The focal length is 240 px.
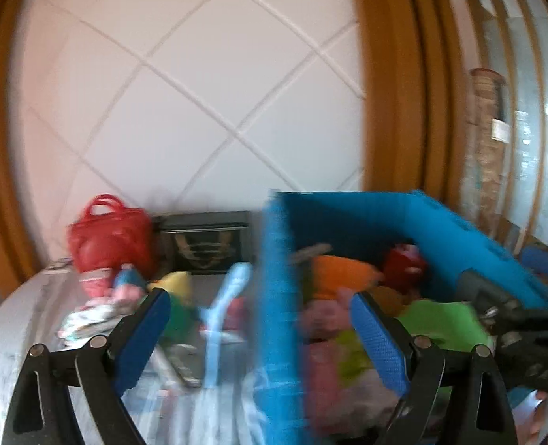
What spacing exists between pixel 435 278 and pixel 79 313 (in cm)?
83.3

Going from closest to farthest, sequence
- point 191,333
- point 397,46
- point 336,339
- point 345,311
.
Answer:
point 336,339 → point 345,311 → point 191,333 → point 397,46

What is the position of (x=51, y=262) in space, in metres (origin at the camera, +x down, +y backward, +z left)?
(0.183, -0.750, 1.013)

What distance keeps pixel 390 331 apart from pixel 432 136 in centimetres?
90.0

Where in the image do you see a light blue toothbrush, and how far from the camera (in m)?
(224, 305), 0.452 m

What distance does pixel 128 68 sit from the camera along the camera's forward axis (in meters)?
0.588

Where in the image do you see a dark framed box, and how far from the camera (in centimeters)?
[206, 244], 70.6 centimeters

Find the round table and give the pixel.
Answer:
(18,337)

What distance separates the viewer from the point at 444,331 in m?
0.266

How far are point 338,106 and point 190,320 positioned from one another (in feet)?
2.648

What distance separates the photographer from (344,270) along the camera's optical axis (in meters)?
0.470

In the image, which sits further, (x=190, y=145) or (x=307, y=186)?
(x=307, y=186)

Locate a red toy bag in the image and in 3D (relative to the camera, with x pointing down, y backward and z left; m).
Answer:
(111, 236), at (0.040, -0.593, 0.471)

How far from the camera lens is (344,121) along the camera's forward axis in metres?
0.781

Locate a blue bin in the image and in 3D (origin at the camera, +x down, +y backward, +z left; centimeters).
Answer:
(453, 230), at (1.6, -41.2, -38.1)

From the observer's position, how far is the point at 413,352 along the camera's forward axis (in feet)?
0.212

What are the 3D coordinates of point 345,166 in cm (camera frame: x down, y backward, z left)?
(-20.3, -84.3, -26.2)

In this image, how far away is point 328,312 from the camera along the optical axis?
41.4 centimetres

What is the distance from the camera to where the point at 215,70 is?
0.654m

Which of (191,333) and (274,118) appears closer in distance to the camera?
(191,333)

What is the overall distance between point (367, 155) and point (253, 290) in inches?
22.15

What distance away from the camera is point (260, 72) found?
681 mm
